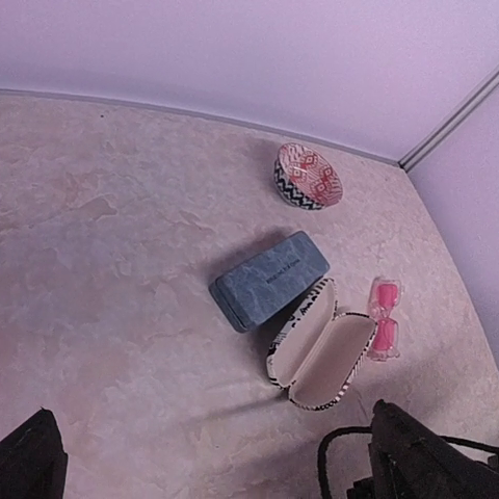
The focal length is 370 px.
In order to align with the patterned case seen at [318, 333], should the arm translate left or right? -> right
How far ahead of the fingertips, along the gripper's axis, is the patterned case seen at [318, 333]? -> around 28.0 centimetres
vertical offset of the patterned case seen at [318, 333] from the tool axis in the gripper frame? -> down by 19.4 centimetres
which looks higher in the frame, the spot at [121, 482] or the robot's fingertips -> the robot's fingertips
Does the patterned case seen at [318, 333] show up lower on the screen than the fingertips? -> no
